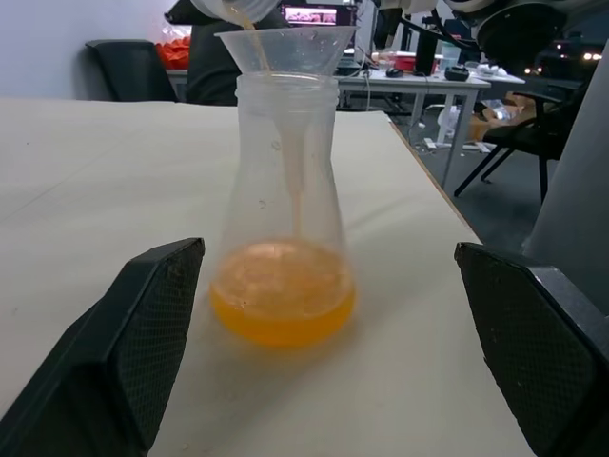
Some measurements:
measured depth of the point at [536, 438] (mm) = 69
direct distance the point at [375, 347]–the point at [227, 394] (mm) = 81
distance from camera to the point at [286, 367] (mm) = 190
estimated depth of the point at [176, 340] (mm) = 80
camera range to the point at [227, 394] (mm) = 174
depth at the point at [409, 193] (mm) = 389
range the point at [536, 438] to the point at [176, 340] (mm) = 73
